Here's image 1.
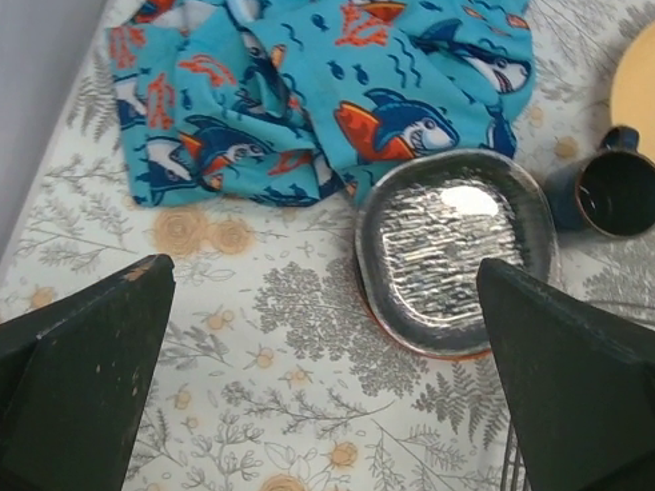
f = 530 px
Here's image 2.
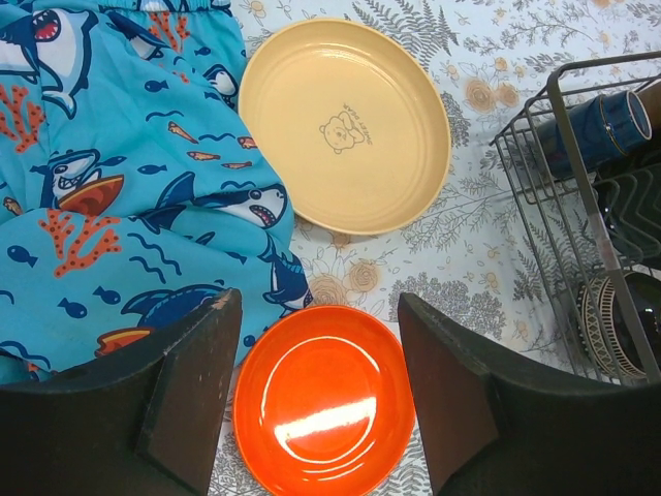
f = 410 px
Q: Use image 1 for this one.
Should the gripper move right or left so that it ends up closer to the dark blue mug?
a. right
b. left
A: a
